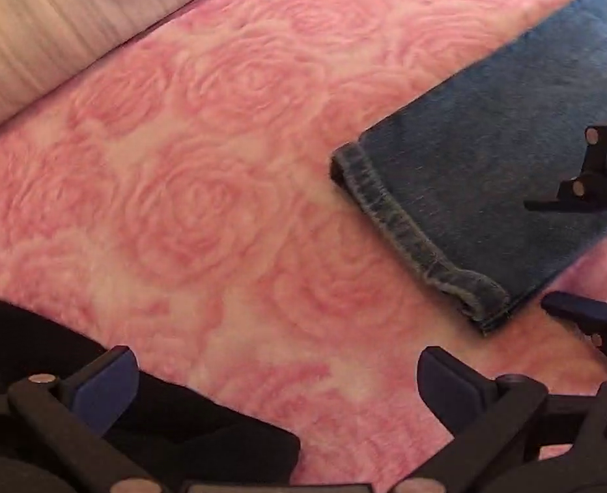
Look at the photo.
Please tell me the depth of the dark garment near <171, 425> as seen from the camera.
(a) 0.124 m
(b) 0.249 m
b
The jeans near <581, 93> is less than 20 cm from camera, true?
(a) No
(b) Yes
a
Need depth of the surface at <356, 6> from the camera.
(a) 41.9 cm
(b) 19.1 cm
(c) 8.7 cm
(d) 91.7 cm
a
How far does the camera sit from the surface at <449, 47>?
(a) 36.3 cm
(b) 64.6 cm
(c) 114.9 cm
a
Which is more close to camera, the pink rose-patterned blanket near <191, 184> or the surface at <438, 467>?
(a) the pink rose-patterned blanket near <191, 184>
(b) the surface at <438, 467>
b
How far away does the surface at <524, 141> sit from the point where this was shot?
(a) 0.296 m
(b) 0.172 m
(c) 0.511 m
a
